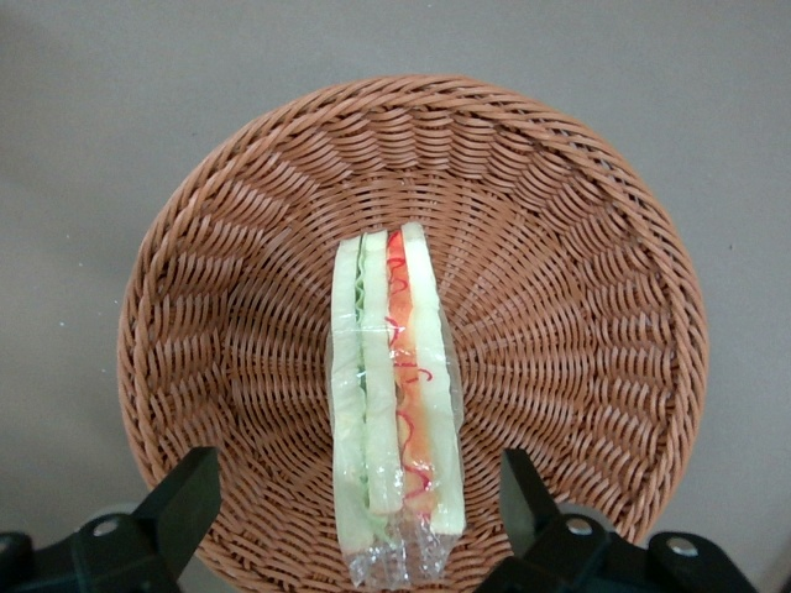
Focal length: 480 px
Input: What's the remaining forward stroke to the basket at column 593, row 321? Give it in m. Roughly is fine.
Output: 0.12 metres
Input: For a straight-on approach to the basket at column 593, row 321, what lateral and vertical repositioning does the gripper need first? Give it in m. Roughly is fine.
Output: 0.13 metres to the right, then 0.02 metres up
Input: Give the fingertip-relative position of the sandwich at column 393, row 408, gripper frame. Give it in m. Roughly is fine.
Output: 0.01 metres to the right, then 0.01 metres up, then 0.03 metres forward
